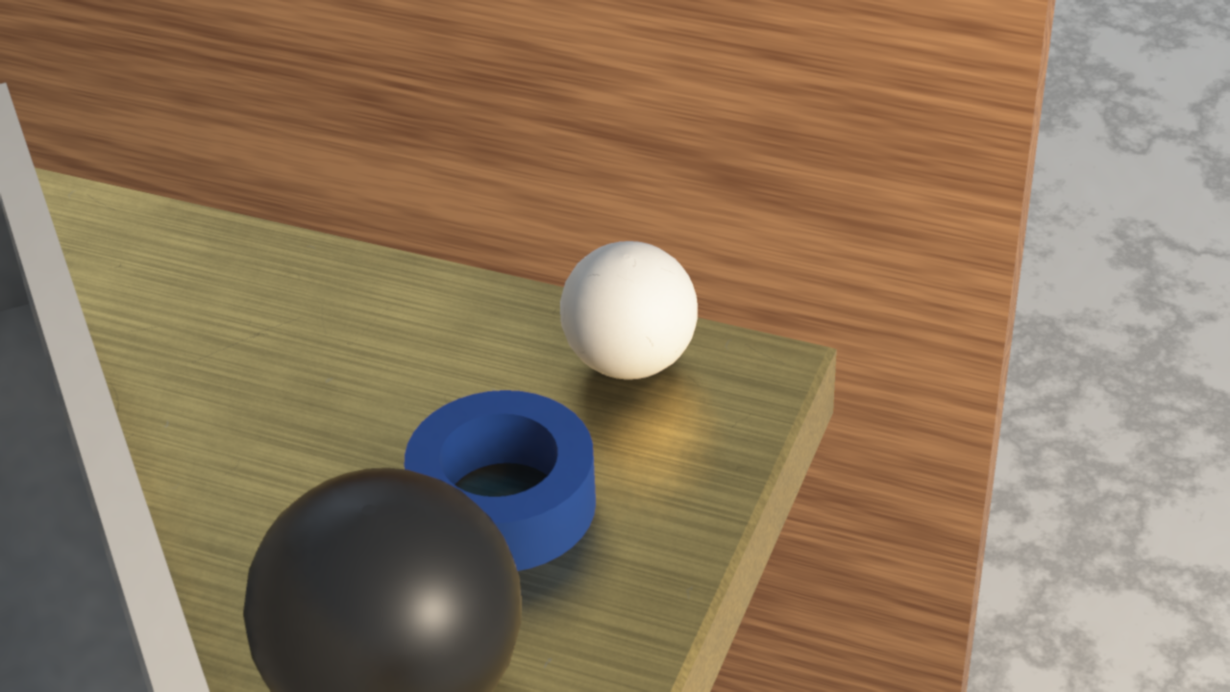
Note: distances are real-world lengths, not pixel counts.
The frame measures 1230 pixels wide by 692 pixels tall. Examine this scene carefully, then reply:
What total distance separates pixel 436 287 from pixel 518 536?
0.403 ft

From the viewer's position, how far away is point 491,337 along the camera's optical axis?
628 mm

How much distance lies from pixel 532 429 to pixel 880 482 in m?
0.484

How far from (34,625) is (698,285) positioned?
49.8 cm

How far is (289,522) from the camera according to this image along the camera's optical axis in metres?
0.489

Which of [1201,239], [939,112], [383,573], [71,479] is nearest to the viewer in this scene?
[383,573]

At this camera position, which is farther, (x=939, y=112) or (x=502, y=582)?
(x=939, y=112)

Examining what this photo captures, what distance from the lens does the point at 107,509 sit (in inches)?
18.63

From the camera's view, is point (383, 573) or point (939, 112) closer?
point (383, 573)

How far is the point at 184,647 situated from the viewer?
44.2 cm

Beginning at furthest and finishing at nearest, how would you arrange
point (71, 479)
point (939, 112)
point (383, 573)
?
point (939, 112) → point (71, 479) → point (383, 573)

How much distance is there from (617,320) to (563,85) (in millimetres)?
376

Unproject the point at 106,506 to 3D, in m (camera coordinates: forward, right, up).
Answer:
(0.474, -0.116, -0.036)

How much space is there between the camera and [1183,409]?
151.9cm

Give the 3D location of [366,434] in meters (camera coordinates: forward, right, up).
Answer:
(0.598, -0.071, -0.025)

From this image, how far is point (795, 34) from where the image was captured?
88.0 centimetres

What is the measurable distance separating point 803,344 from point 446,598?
18.3 cm

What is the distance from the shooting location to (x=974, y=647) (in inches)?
53.47

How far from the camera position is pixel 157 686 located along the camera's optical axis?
434 mm

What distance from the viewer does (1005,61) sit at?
851 mm

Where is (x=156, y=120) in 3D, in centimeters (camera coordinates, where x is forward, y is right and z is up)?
(105.5, -23.2, 11.4)

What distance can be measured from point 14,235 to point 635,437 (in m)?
0.178

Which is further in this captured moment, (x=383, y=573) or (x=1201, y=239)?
(x=1201, y=239)
